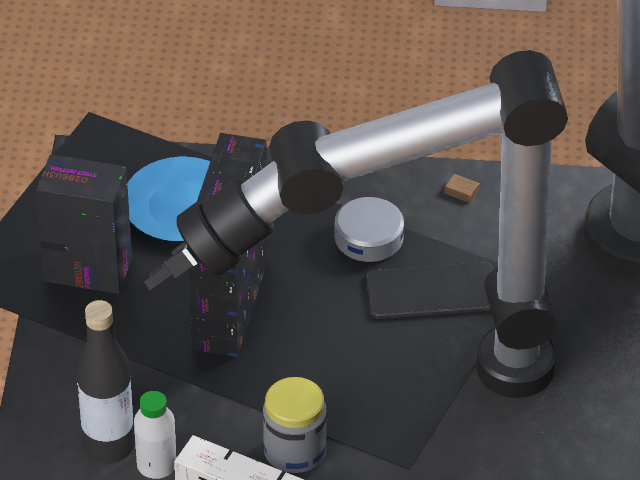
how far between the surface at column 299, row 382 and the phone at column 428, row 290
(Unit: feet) around 0.9 ft
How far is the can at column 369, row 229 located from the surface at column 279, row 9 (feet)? around 5.1 ft
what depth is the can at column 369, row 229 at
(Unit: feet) around 12.0 ft
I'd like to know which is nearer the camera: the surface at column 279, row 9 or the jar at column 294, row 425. the jar at column 294, row 425
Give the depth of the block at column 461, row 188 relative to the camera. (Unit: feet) around 12.3 ft
